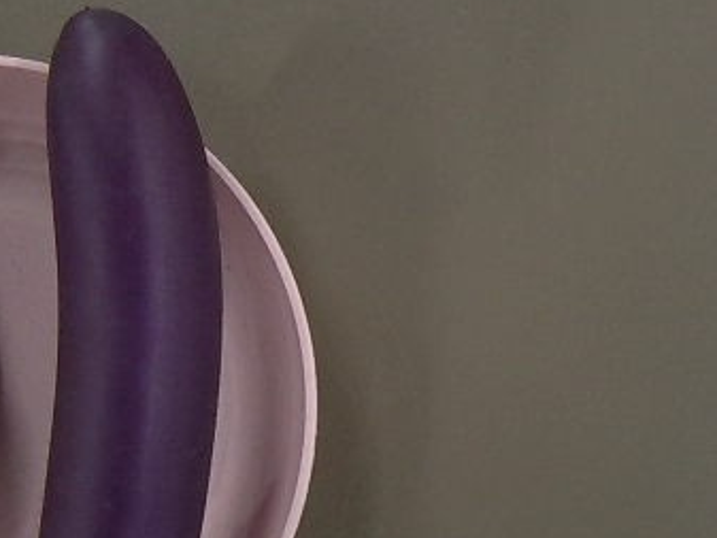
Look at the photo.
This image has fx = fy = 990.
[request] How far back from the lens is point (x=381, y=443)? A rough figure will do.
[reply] about 0.29 m
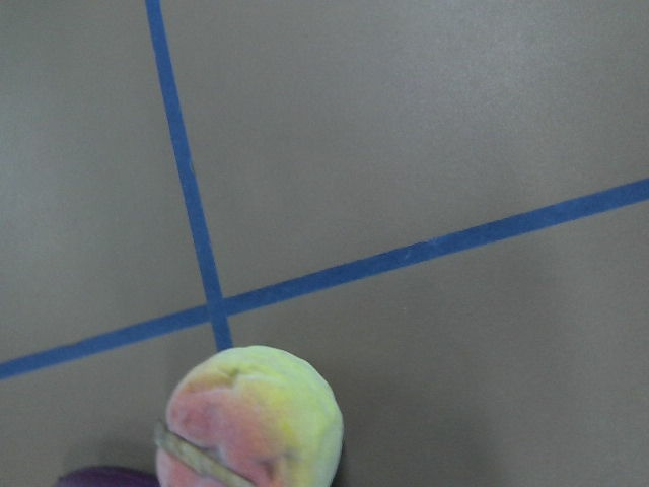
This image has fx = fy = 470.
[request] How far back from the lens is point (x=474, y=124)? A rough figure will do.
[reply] about 0.24 m
